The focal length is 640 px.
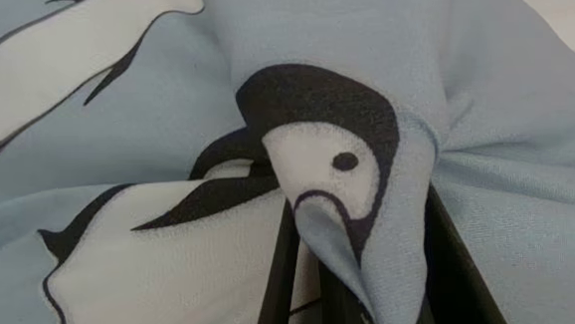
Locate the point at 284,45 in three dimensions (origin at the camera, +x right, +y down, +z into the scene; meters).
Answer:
(-0.001, -0.022, 0.125)

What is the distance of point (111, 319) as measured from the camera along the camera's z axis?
12.3 cm

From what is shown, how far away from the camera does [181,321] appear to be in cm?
11.6

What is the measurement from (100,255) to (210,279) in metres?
0.029

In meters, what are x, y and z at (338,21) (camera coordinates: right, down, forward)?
(0.011, -0.029, 0.134)

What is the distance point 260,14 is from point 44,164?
7.7cm

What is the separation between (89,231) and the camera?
0.464 ft

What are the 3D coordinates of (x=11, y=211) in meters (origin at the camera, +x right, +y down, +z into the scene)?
(-0.071, 0.013, 0.167)

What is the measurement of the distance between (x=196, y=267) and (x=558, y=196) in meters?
0.082

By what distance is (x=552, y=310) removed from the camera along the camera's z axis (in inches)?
4.78

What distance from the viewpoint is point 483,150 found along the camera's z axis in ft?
0.490

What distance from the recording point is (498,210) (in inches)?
5.36

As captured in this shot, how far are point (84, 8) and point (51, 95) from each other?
0.119ft

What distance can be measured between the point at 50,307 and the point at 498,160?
0.104m

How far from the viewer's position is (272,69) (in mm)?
118

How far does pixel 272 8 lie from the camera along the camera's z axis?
0.142 meters

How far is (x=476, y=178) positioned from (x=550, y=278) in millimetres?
28

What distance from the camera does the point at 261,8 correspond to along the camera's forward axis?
0.468 ft
